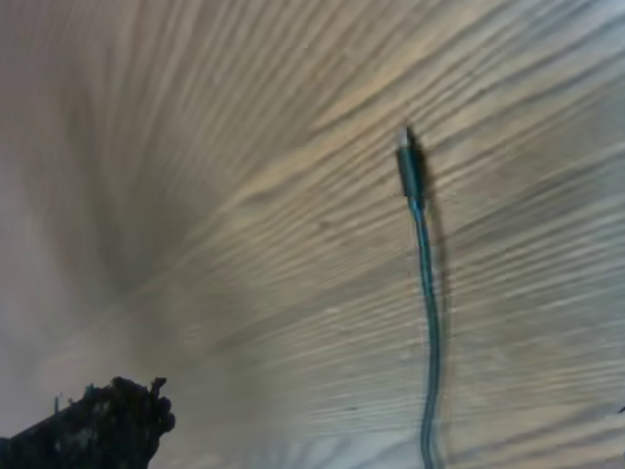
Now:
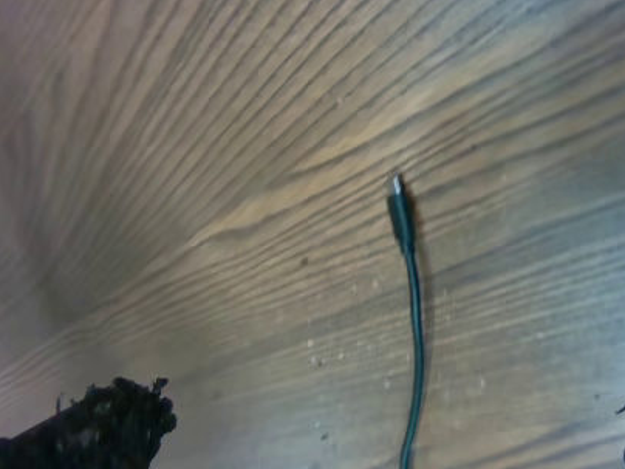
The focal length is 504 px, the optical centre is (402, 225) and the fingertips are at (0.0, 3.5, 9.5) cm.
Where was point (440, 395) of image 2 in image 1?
[459, 367]
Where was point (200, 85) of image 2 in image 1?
[223, 48]
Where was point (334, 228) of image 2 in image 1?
[351, 187]
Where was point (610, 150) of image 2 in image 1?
out of view
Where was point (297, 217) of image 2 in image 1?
[316, 177]
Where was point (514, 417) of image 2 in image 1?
[536, 394]
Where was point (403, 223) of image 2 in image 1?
[412, 180]
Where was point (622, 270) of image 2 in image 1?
out of view
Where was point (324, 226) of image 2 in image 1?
[340, 186]
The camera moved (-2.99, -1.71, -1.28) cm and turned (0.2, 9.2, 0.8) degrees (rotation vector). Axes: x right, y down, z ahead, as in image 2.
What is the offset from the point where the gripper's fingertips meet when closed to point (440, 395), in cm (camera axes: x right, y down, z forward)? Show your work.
In image 1: (459, 367)
Lens distortion: small
Corrected for the turn = (459, 367) rotated by (-0.2, -9.2, -0.8) degrees = (380, 368)
Shift in x = 380 - 440 = -60 px
Pixels from centre = 380 - 402 = -22 px
Depth = (focal length * move right - pixels from centre * move ahead) / shift = (504 * (-2.99) - (-22) * (-1.28)) / (-60) = (-1506.96 - 28.16) / (-60) = -1535.12 / (-60) = 25.6 cm
Right of the camera = (x - centre x) * depth / focal length = (440 - 402) * 25.6 / 504 = 1.9 cm
Down from the camera = (y - centre y) * depth / focal length = (395 - 225) * 25.6 / 504 = 8.6 cm
Offset = (right, down, depth) - fingertips = (1.9, 8.6, 25.6) - (0.0, 3.5, 9.5) = (1.9, 5.1, 16.1) cm
Between the fingers? no
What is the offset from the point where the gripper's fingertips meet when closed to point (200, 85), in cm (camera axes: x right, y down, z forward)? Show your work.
In image 1: (223, 48)
Lens distortion: small
Corrected for the turn = (223, 48) rotated by (-0.2, -9.2, -0.8) degrees = (123, 40)
Shift in x = 123 - 200 = -77 px
Pixels from centre = 123 - 402 = -279 px
Depth = (focal length * move right - pixels from centre * move ahead) / shift = (504 * (-2.99) - (-279) * (-1.28)) / (-77) = (-1506.96 - 357.12) / (-77) = -1864.08 / (-77) = 24.2 cm
Right of the camera = (x - centre x) * depth / focal length = (200 - 402) * 24.2 / 504 = -9.7 cm
Down from the camera = (y - centre y) * depth / focal length = (85 - 225) * 24.2 / 504 = -6.7 cm
Offset = (right, down, depth) - fingertips = (-9.7, -6.7, 24.2) - (0.0, 3.5, 9.5) = (-9.7, -10.2, 14.7) cm
Between the fingers? no
